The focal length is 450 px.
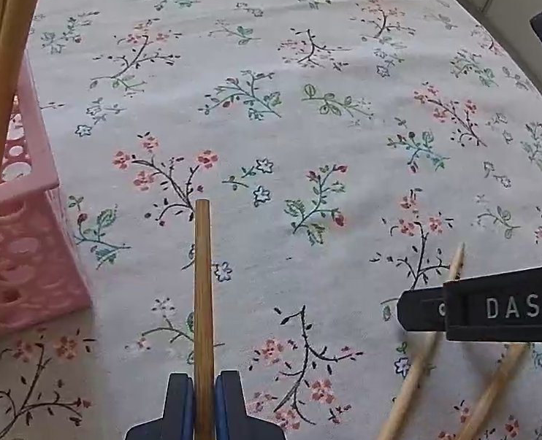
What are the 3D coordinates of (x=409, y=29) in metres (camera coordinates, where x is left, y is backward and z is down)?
(-0.122, -0.351, -0.164)

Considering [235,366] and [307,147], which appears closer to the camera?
[235,366]

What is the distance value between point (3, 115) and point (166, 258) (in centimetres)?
10.7

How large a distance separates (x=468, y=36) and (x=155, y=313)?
36.9 centimetres

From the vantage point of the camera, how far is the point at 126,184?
0.729ft

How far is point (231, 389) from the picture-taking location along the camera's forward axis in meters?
0.109

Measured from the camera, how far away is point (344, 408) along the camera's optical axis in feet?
0.614

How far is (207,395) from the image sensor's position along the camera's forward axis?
0.115m

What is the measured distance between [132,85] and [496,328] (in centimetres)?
23.9

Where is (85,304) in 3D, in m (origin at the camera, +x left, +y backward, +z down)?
(0.081, -0.183, 0.037)

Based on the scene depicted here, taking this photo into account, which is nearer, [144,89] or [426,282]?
[426,282]

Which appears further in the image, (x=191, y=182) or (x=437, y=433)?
(x=191, y=182)

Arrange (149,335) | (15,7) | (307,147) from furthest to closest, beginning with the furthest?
(307,147)
(149,335)
(15,7)

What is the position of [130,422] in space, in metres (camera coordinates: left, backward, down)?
(0.057, -0.166, 0.084)

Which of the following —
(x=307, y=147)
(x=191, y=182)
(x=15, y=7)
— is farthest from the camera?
(x=307, y=147)

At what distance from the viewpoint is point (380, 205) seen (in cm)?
24.6

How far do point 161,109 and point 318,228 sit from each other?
113mm

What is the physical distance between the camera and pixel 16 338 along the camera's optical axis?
17.2cm

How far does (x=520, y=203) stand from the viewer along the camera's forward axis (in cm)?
27.3

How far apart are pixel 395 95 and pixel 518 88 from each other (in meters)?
0.142

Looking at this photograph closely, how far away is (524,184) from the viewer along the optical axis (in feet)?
0.929

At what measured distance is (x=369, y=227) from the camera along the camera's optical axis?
23.7cm

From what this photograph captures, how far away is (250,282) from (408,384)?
91 millimetres
